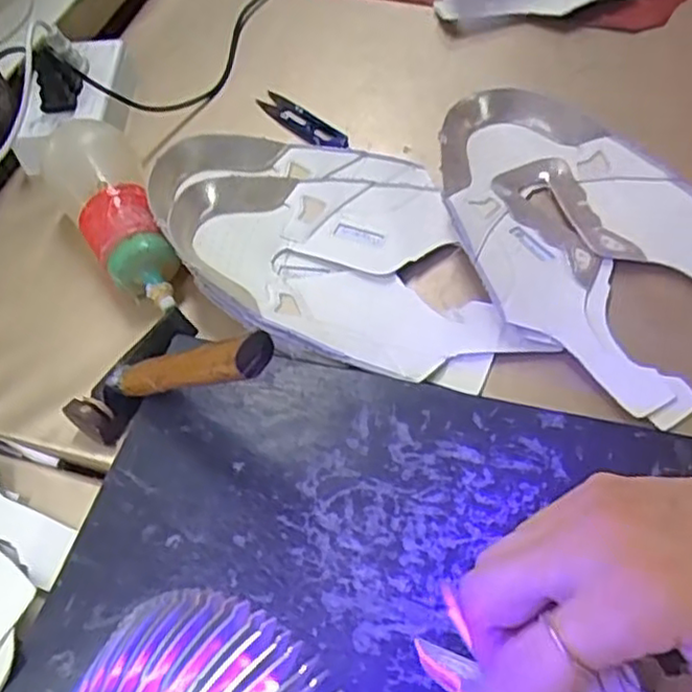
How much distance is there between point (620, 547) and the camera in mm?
201

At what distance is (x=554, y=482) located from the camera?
0.369 metres

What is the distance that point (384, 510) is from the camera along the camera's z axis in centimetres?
36.6

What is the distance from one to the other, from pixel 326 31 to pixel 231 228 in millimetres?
243

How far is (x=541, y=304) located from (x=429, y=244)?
0.085m

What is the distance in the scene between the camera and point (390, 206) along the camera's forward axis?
500mm

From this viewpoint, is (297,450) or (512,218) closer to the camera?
(297,450)

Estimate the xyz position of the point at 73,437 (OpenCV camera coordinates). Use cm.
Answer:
(-16.5, 5.5, 42.9)

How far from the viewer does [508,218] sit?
48.1cm

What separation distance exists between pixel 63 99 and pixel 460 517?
0.421 metres

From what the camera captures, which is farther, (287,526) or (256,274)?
(256,274)

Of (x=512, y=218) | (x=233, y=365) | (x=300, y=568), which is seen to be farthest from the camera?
(x=512, y=218)

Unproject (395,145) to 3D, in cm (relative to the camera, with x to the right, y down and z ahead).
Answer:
(3.8, -15.5, 54.9)

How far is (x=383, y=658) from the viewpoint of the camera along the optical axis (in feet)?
1.079

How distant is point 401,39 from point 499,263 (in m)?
0.271

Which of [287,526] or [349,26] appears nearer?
[287,526]

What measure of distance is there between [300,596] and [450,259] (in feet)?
0.777

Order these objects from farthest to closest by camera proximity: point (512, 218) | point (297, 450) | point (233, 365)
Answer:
point (512, 218) → point (297, 450) → point (233, 365)

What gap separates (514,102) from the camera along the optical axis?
1.716ft

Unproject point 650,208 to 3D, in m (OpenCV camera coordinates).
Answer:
(0.207, -0.094, 0.483)

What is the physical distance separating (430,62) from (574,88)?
5.27 inches

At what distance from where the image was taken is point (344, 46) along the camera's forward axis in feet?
1.999

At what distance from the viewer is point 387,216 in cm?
49.5
